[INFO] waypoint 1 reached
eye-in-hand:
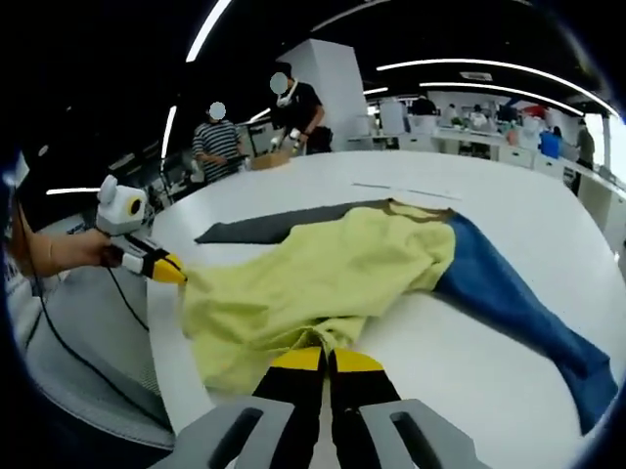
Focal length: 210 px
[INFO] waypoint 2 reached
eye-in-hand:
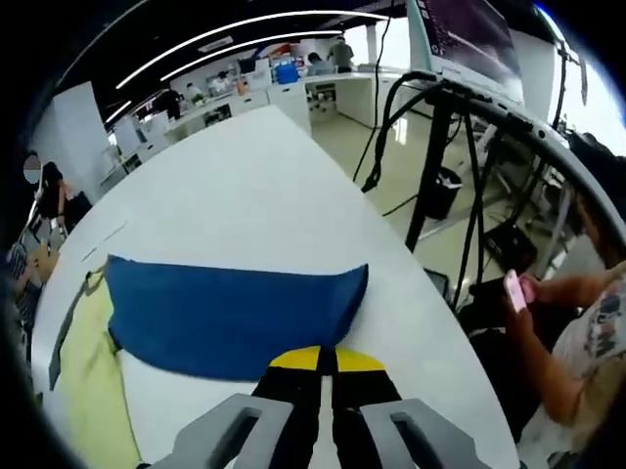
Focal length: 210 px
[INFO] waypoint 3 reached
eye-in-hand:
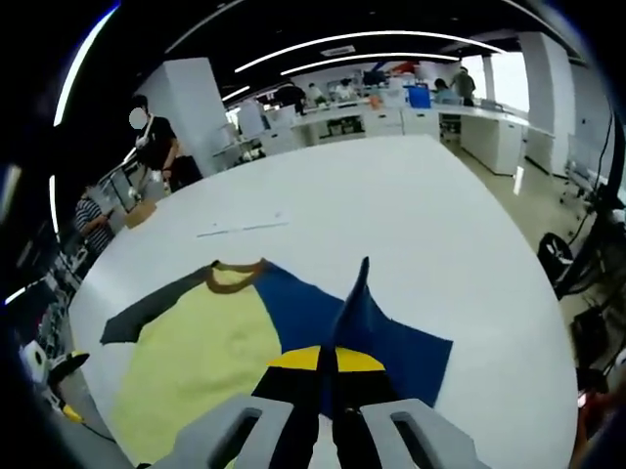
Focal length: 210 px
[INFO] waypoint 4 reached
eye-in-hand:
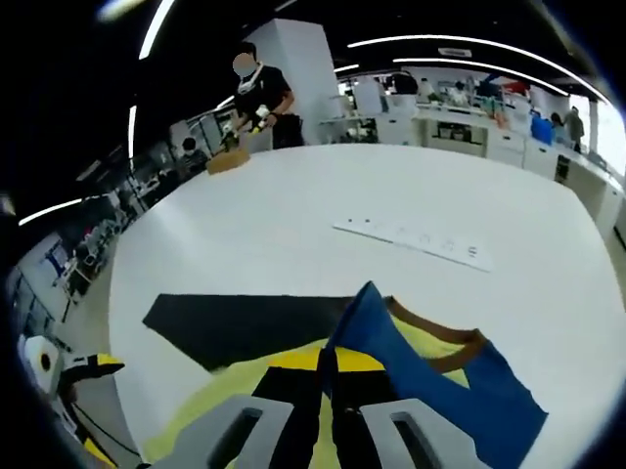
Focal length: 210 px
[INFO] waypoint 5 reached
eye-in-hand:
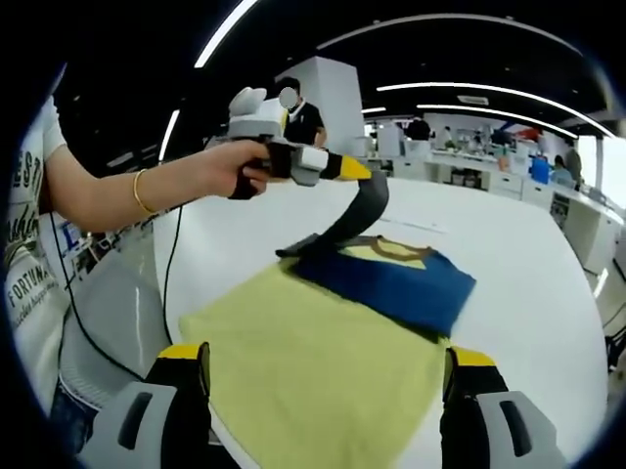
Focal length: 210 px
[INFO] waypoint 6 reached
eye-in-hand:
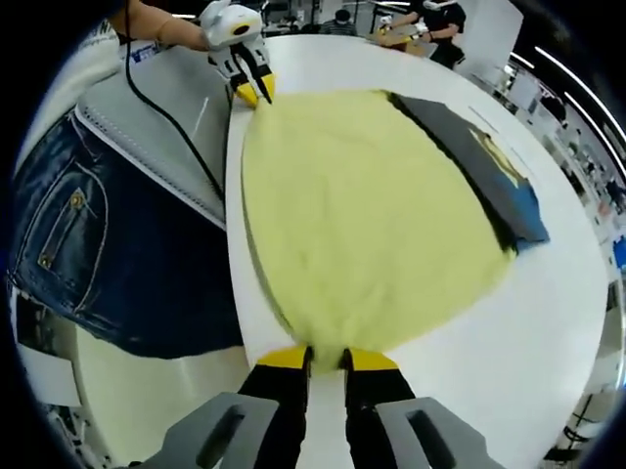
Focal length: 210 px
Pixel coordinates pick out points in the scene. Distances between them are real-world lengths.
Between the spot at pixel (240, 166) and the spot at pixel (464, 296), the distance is two hundred thirty-four millimetres.
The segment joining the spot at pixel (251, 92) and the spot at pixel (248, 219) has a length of two hundred eighteen millimetres.
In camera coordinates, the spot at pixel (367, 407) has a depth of fifty-eight millimetres.
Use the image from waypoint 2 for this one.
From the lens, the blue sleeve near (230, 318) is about one hundred sixty-three millimetres away.
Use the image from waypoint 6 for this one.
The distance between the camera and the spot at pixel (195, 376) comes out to seven hundred thirty millimetres.
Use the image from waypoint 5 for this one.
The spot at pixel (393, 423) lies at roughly one hundred thirty-eight millimetres from the camera.
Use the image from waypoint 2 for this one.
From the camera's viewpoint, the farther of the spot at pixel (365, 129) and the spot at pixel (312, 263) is the spot at pixel (365, 129).
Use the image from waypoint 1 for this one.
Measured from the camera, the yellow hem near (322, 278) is two hundred nineteen millimetres away.
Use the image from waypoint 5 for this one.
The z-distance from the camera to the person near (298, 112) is one thousand four hundred fifteen millimetres.
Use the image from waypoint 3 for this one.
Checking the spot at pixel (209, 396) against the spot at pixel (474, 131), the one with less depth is the spot at pixel (209, 396).
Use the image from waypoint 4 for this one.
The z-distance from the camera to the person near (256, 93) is one thousand twenty-nine millimetres.
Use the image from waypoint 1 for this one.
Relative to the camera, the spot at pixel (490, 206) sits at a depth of three hundred fourteen millimetres.
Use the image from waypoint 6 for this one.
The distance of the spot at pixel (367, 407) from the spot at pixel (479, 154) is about three hundred forty-three millimetres.
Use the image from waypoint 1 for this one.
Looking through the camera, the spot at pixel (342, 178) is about six hundred thirty-seven millimetres away.
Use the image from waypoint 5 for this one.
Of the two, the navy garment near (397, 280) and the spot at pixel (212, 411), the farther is the navy garment near (397, 280).
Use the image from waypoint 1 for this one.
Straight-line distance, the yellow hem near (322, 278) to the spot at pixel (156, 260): two hundred twenty-one millimetres.
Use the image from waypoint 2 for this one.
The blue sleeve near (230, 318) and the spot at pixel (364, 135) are two thousand six hundred eighty millimetres apart.
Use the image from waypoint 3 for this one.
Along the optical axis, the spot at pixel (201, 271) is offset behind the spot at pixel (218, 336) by one hundred twenty-two millimetres.
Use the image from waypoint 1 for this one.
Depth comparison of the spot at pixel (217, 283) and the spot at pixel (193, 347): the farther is the spot at pixel (217, 283).
